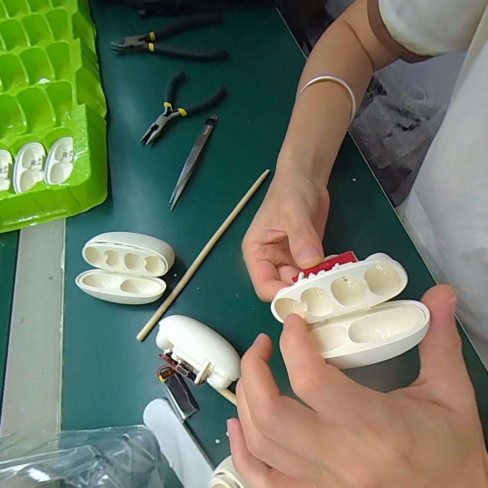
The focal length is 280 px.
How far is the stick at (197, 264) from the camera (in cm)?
25.0
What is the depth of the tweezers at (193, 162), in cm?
29.2
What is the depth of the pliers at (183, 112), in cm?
32.7
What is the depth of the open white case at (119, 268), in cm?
22.7
